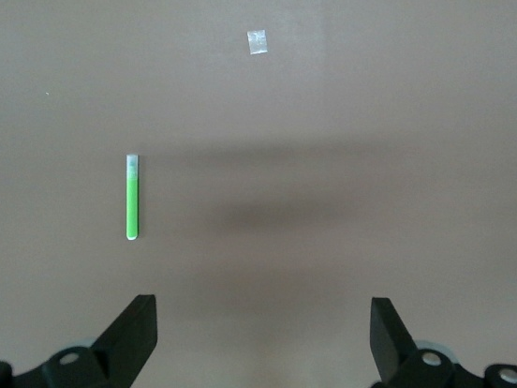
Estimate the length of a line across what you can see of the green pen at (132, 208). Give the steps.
Actual size ≈ 13.1 cm
Opposite edges: (132, 155), (132, 239)
Size in the image = 239 - 155 = 84 px
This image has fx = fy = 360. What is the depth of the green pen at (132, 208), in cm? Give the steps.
Distance from the camera = focal length × actual size / size in the image = 360 × 13.1 / 84 = 56.1 cm
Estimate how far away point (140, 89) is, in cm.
50.9
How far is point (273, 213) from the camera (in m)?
0.558
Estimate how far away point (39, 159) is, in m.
0.528
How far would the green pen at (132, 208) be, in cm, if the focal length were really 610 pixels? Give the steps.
Distance from the camera = focal length × actual size / size in the image = 610 × 13.1 / 84 = 95.1 cm
